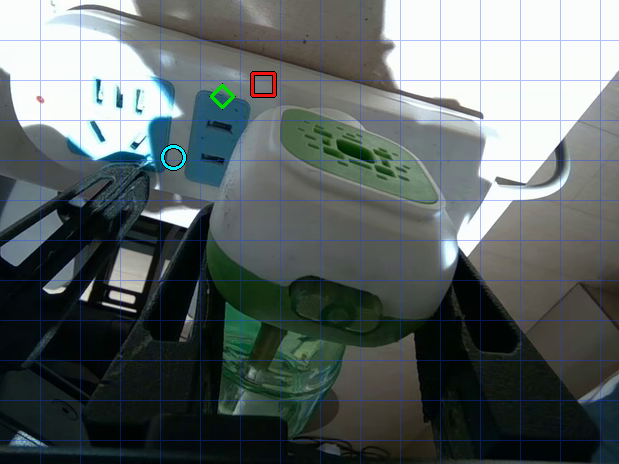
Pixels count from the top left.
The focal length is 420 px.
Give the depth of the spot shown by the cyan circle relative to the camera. Roughly 6 inches from the viewpoint.
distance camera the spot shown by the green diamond The spot shown by the green diamond sits about 6 inches away.
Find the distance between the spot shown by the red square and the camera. It's about 6 inches away.
